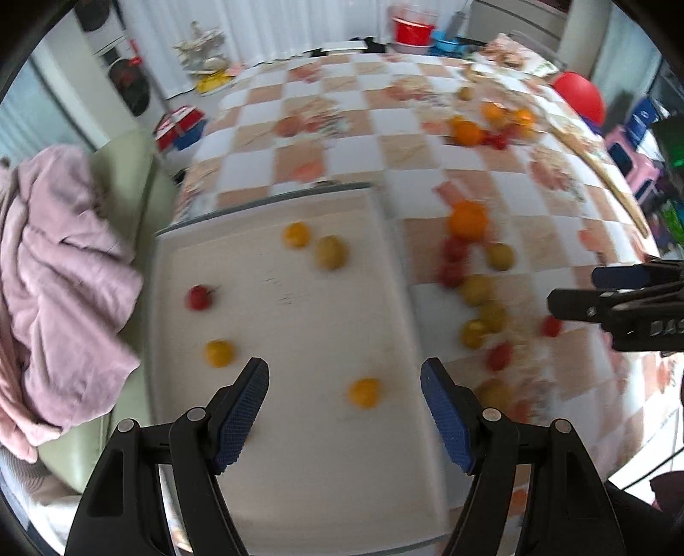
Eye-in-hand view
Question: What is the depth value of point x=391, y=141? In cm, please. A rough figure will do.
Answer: 28 cm

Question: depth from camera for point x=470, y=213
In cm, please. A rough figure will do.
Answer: 20 cm

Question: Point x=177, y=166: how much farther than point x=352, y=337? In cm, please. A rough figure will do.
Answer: 90 cm

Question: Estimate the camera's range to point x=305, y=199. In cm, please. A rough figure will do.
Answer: 21 cm

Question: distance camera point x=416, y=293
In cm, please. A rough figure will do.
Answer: 21 cm

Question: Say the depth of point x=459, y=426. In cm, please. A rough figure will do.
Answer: 7 cm

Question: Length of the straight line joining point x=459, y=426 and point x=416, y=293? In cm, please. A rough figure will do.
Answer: 15 cm

